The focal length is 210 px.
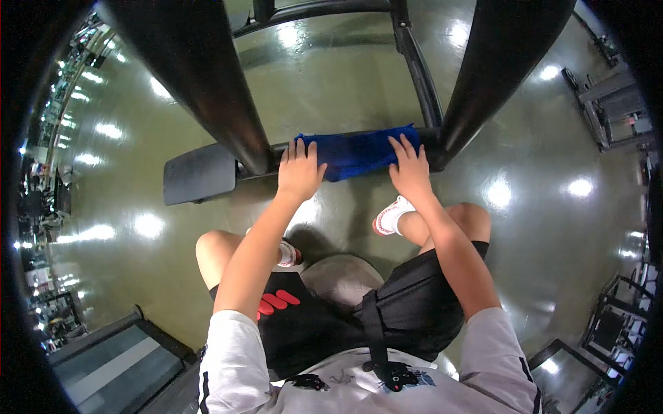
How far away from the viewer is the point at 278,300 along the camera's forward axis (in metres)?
0.359

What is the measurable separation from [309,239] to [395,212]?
333mm

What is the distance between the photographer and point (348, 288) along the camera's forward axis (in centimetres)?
45.0

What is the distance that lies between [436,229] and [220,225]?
0.823 meters

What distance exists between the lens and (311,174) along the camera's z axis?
1.273ft

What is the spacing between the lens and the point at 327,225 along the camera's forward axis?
79.2 centimetres

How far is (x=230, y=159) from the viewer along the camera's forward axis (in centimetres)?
43.6

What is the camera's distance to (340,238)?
31.31 inches

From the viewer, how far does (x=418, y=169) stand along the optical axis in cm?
39.1

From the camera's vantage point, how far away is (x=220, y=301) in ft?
0.772

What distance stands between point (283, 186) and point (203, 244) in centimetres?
20.6

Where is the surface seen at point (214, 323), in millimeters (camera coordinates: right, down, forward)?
(-157, 132, 207)

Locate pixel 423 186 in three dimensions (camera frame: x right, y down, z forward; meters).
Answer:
(0.156, -0.059, 0.377)

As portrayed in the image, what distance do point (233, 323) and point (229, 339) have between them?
0.024 metres

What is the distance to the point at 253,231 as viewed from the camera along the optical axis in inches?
11.66

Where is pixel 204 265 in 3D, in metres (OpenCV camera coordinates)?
(-0.270, 0.094, 0.353)

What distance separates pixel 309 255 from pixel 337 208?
21.0cm
